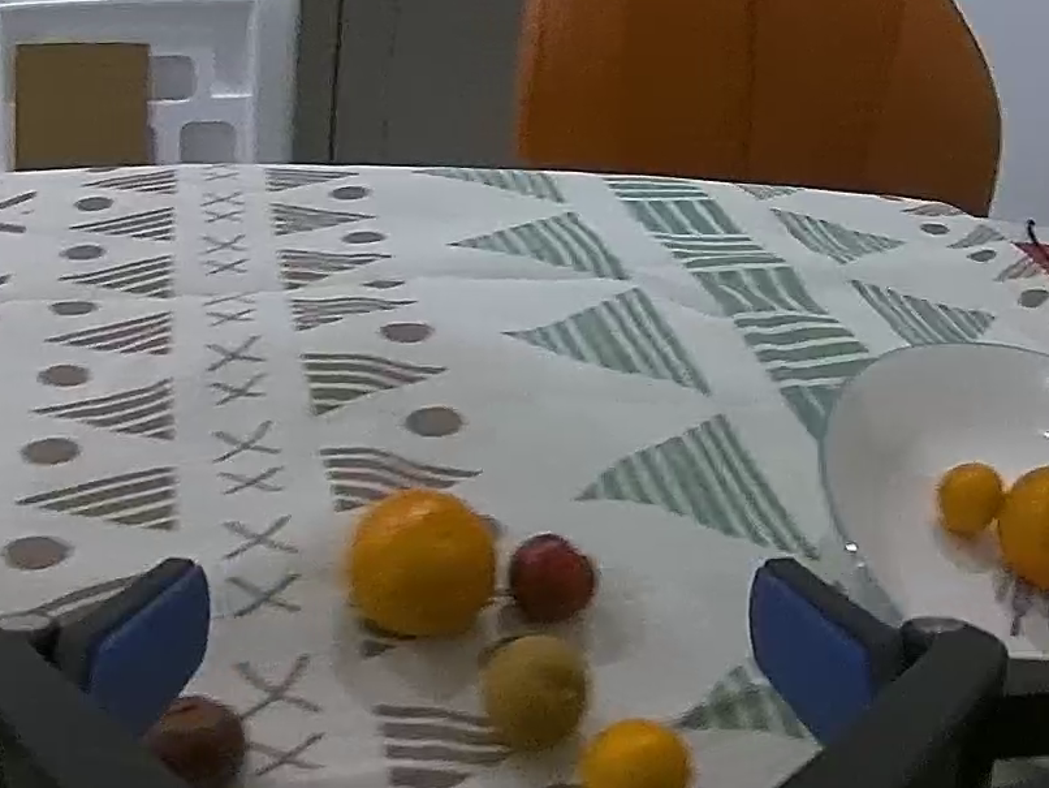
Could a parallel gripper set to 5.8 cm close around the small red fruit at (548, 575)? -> Yes.
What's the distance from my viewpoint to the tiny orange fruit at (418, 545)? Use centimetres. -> 24.0 cm.
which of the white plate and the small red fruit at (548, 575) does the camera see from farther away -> The white plate.
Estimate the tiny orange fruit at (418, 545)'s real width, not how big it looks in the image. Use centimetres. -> 3.8 cm.
